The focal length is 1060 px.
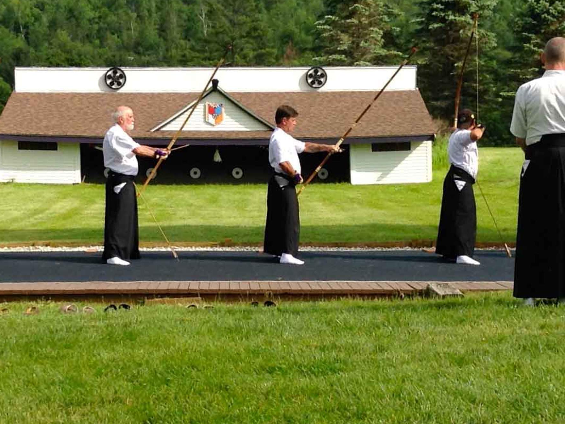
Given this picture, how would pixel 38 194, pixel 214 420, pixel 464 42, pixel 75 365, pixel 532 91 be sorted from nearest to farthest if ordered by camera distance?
pixel 214 420, pixel 75 365, pixel 532 91, pixel 38 194, pixel 464 42

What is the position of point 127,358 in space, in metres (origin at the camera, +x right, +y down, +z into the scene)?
(-1.05, 0.99, 7.13)

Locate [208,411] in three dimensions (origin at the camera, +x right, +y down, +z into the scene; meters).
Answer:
(-0.40, 1.08, 5.71)

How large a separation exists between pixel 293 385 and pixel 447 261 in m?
8.25

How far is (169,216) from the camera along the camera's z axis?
27609mm

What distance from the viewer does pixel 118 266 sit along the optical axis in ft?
43.8

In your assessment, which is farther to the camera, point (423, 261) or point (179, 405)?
point (423, 261)

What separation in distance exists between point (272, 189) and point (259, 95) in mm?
33635

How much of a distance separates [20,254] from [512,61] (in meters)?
47.6

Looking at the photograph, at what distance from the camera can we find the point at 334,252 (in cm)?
1594

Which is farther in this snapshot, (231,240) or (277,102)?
(277,102)

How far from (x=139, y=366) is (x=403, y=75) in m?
42.3

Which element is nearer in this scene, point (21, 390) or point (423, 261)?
point (21, 390)

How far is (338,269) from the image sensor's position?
43.1ft

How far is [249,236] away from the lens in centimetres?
2091

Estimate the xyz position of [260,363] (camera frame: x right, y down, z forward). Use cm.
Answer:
(-14, 98, 681)

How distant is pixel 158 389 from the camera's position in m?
6.25

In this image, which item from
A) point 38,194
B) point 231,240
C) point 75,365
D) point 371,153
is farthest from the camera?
point 371,153

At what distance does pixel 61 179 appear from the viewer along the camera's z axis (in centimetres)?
4394

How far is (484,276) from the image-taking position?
12.4 m

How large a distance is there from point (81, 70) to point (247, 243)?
30035mm

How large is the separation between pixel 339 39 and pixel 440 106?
345 inches

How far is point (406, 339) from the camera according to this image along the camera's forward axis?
7.34 metres
